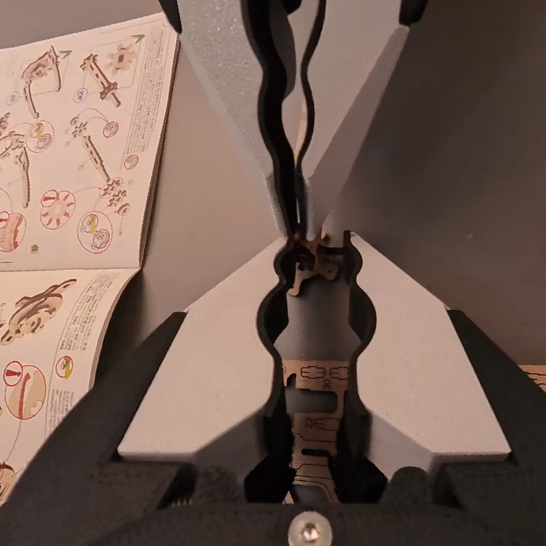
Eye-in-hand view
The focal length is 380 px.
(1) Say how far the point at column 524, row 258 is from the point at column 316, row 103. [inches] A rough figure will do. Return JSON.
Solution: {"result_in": 4}
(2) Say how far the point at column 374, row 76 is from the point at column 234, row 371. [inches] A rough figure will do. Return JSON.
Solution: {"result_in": 3}
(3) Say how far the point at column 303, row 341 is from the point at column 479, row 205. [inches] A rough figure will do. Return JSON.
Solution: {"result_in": 3}
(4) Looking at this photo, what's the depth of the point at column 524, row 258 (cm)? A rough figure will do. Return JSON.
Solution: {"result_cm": 13}
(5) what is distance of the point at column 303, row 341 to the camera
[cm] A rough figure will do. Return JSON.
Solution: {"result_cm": 15}
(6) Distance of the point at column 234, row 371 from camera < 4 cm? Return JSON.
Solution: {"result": false}
